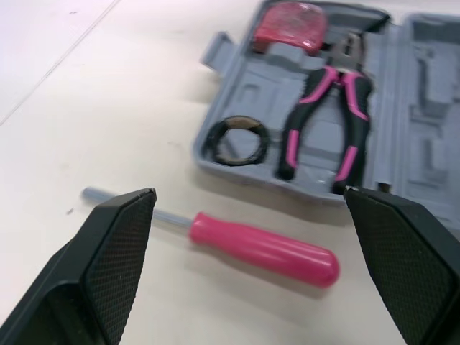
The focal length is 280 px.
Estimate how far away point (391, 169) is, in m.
0.182
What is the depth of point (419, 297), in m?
0.064
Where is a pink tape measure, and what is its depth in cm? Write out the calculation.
Pixel: (287, 24)
Edge pixels: (258, 25), (326, 29)
Size in pixels = √((326 - 258)² + (29 - 25)²) = 68 px
Physical size ≈ 6.2 cm
Depth = focal length × physical size / size in pixels = 280 × 6.2 / 68 = 25.5 cm
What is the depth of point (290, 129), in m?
0.198
